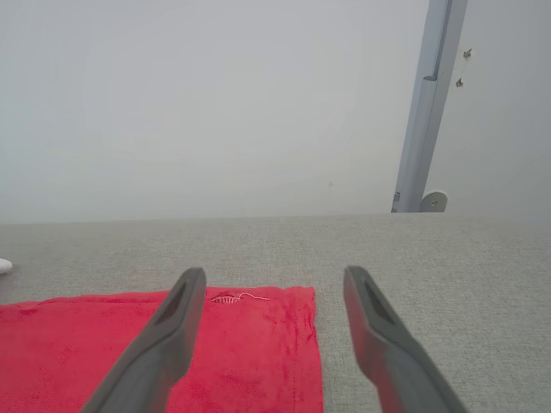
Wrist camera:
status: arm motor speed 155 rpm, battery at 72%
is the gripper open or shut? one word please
open
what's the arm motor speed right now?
155 rpm
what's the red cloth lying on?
a grey surface
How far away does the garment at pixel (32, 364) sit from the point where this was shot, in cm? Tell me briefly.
The distance from the camera to the garment at pixel (32, 364) is 23.3 centimetres.
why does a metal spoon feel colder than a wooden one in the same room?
metal conducts heat away from your hand faster than wood does.
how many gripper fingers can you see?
two
